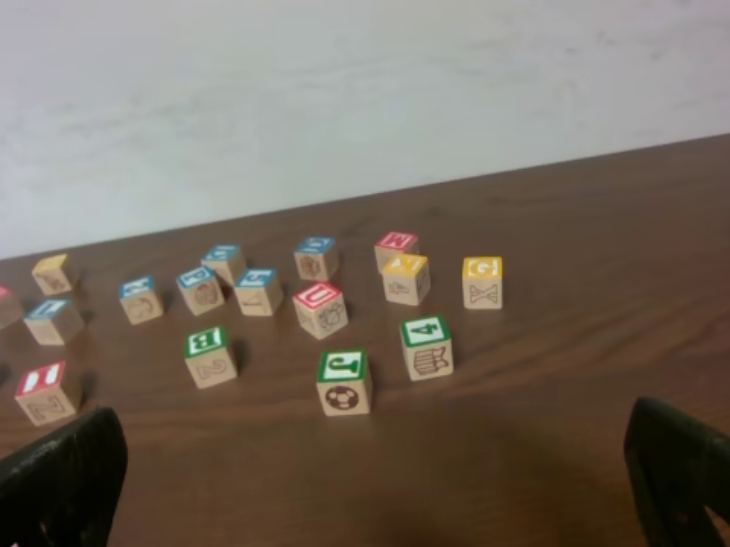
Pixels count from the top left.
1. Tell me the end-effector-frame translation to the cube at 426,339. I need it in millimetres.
38 millimetres to the right, then 104 millimetres down, then 204 millimetres forward
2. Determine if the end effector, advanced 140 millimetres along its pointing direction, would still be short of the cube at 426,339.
yes
